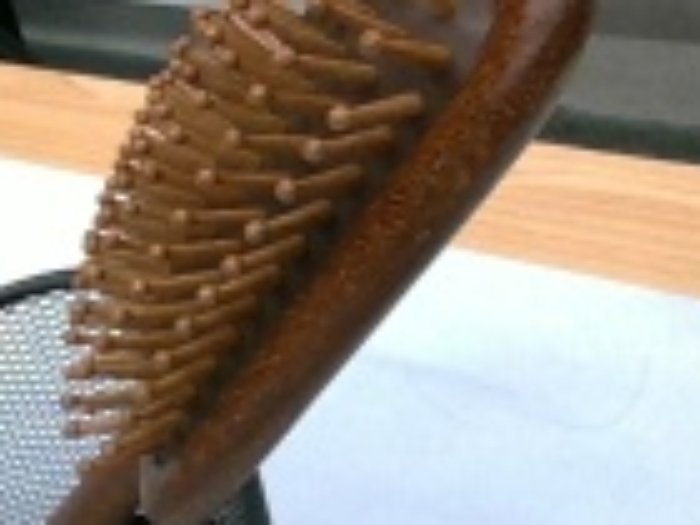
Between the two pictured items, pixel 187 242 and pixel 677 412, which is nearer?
pixel 187 242

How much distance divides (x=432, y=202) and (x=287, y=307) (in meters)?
0.030

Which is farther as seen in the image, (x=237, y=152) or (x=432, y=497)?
(x=432, y=497)

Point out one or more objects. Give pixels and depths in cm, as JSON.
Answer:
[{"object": "hairbrush", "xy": [347, 132], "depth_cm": 14.2}]

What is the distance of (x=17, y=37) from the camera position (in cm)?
157.5

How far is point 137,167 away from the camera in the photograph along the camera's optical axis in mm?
177

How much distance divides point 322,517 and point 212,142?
0.185 m

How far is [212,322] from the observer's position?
16.3cm

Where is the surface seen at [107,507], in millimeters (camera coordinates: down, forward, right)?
(47, 211, -47)

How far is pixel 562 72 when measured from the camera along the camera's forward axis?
13.1cm

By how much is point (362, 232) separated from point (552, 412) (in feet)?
0.690

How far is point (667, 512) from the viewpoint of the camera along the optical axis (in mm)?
312

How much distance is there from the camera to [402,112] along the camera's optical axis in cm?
13.9

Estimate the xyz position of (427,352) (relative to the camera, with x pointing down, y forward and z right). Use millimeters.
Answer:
(29, 365, 24)

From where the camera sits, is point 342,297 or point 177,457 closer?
point 342,297

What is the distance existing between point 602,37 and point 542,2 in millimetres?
1600

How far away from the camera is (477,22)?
0.136 metres

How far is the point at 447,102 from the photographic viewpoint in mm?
136
